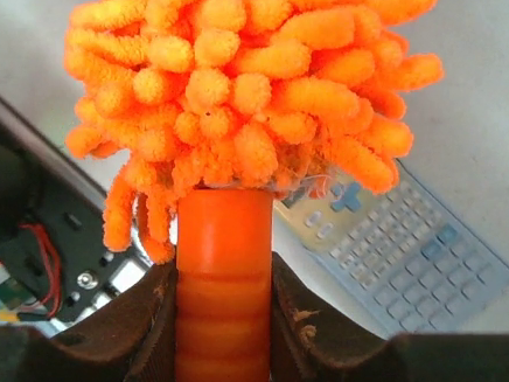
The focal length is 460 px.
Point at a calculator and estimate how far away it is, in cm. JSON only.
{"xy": [410, 261], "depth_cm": 27.4}
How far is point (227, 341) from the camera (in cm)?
10.7
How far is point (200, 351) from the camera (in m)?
0.107
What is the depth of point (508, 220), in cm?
28.4
